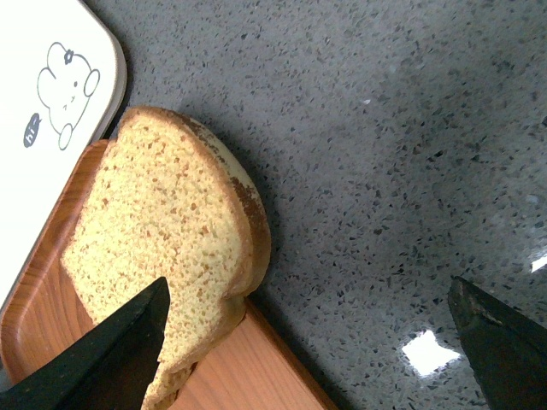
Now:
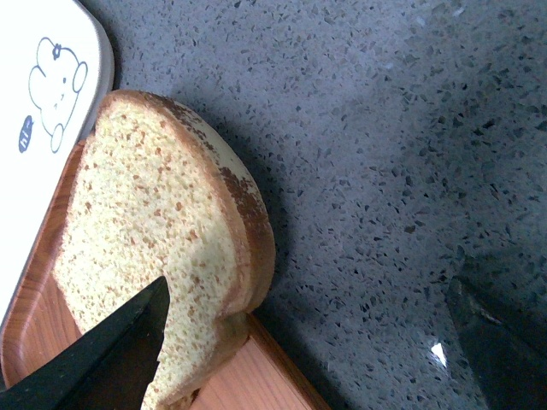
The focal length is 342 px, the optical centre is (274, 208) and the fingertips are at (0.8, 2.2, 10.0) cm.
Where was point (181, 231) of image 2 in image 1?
[194, 226]
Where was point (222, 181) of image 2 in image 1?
[232, 188]
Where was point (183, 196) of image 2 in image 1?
[198, 198]
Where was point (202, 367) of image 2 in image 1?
[207, 339]
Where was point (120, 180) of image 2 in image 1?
[140, 182]
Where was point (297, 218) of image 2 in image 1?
[288, 219]
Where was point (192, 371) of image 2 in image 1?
[198, 343]
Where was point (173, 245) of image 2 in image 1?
[186, 238]
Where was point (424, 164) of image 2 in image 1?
[390, 181]
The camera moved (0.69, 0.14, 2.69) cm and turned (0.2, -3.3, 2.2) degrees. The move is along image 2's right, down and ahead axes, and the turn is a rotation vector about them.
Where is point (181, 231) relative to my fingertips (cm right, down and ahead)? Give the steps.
In image 1: (194, 226)
Lens distortion: small
Corrected for the turn = (194, 226) rotated by (-0.2, 3.3, -2.2) degrees = (215, 230)
Disparity in x = 215 - 181 = 34 px
Pixels from centre = 215 - 274 = -59 px
Depth = (focal length * move right - pixels from centre * move ahead) / disparity = (342 * 0.69 - (-59) * 2.69) / 34 = (235.98 - (-158.71)) / 34 = 394.69 / 34 = 11.6 cm
Right of the camera = (x - centre x) * depth / focal length = (181 - 274) * 11.6 / 342 = -3.2 cm
Down from the camera = (y - centre y) * depth / focal length = (231 - 208) * 11.6 / 342 = 0.8 cm
From the fingertips = (right, down, depth) - fingertips = (-3.2, 0.8, 11.6) - (0.8, 2.2, 10.0) = (-4.0, -1.4, 1.6) cm
Is that point where the fingertips would close? no
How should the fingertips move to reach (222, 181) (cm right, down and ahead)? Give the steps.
In image 1: (232, 188)
Lens distortion: small
Corrected for the turn = (232, 188) rotated by (-0.2, 3.3, -2.2) degrees = (251, 191)
Disparity in x = 251 - 222 = 29 px
Pixels from centre = 251 - 274 = -23 px
Depth = (focal length * move right - pixels from centre * move ahead) / disparity = (342 * 0.69 - (-23) * 2.69) / 29 = (235.98 - (-61.87)) / 29 = 297.85 / 29 = 10.3 cm
Right of the camera = (x - centre x) * depth / focal length = (222 - 274) * 10.3 / 342 = -1.6 cm
Down from the camera = (y - centre y) * depth / focal length = (181 - 208) * 10.3 / 342 = -0.8 cm
From the fingertips = (right, down, depth) - fingertips = (-1.6, -0.8, 10.3) - (0.8, 2.2, 10.0) = (-2.4, -3.0, 0.3) cm
Is that point where the fingertips would close? no
